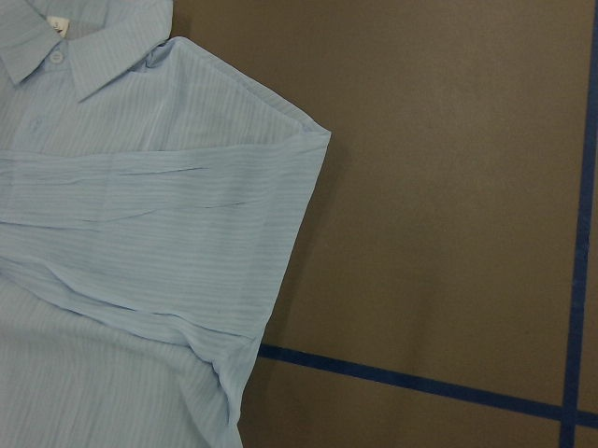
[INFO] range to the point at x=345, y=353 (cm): 32
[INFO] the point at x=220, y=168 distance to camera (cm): 36
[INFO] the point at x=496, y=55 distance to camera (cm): 37
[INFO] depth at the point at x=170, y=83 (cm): 38
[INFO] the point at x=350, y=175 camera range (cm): 35
